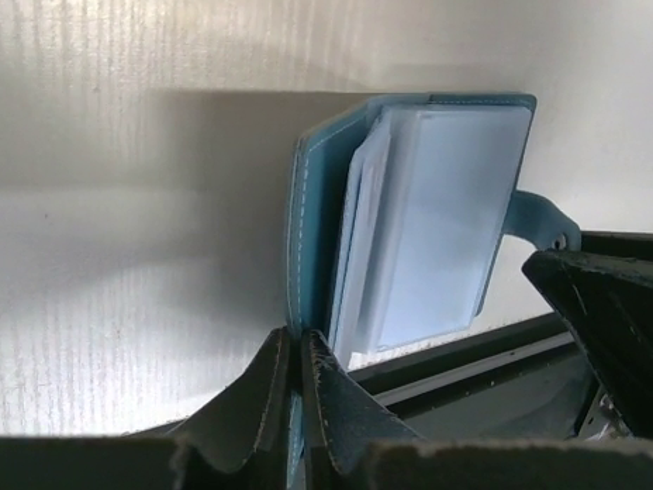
How far is it from the surface at (x=79, y=223) over to the surface at (x=517, y=100)? Tell me briefly.
=> Approximately 17.2 cm.
How far is it from the surface at (x=47, y=409) over to the surface at (x=301, y=65)? Tell me briefly.
=> Approximately 13.0 cm.
How far is it from the surface at (x=207, y=430) over to the surface at (x=124, y=337)? Tell me briefly.
=> Approximately 10.1 cm.
Checking: how far is the surface at (x=47, y=409) from my camera right now? Tell me briefly.
=> Looks like 16.2 cm.
Which has the lower depth value, the surface at (x=517, y=100) or the surface at (x=207, y=430)? Tell me briefly.
=> The surface at (x=207, y=430), by the look of it.
The surface at (x=79, y=223) — depth? Tell me briefly.
=> I'd say 14.7 cm.
